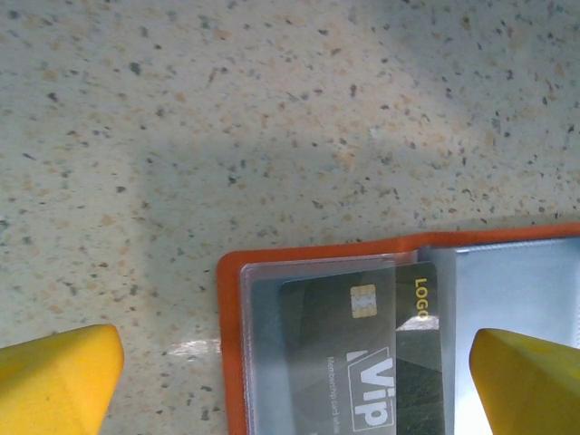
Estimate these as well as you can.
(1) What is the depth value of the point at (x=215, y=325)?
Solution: 5.0 inches
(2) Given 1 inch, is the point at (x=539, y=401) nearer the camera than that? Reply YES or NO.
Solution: NO
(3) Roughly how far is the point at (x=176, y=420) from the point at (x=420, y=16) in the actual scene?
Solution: 6.7 inches
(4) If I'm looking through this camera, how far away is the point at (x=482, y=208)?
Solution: 5.2 inches
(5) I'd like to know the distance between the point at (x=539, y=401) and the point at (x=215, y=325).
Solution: 3.8 inches
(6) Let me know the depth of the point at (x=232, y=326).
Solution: 5.0 inches
